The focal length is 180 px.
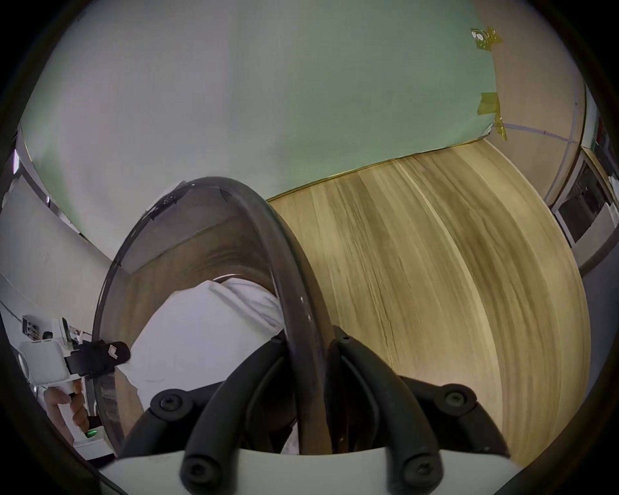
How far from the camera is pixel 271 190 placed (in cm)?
31.6

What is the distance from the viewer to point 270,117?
216mm

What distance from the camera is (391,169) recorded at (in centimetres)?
27.6

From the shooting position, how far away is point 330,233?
25.3cm

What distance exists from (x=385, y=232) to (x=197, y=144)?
30.9cm

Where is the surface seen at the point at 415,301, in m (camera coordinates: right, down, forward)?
(0.116, 0.059, 0.174)

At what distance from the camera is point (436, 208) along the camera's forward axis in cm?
21.6

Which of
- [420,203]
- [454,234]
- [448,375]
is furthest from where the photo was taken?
[420,203]

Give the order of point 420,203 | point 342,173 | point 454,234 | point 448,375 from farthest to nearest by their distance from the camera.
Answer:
1. point 342,173
2. point 420,203
3. point 454,234
4. point 448,375

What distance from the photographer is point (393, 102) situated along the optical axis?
0.204 m

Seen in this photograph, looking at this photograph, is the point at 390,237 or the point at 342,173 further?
the point at 342,173

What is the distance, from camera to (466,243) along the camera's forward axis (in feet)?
0.587

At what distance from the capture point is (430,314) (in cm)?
16.1

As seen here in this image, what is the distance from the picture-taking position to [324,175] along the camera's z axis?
0.306 m

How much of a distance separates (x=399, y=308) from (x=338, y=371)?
0.132 metres

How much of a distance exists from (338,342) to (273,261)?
5.2cm

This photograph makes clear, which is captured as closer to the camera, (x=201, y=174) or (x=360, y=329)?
(x=360, y=329)

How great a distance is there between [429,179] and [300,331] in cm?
29.9

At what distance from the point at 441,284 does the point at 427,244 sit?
2.10 inches

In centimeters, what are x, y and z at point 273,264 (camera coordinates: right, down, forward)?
(-1.8, 0.8, 8.8)

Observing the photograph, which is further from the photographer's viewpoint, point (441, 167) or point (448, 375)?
point (441, 167)

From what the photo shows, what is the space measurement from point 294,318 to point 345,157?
0.281 meters

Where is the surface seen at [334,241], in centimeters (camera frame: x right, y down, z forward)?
(3.4, -0.9, 24.4)
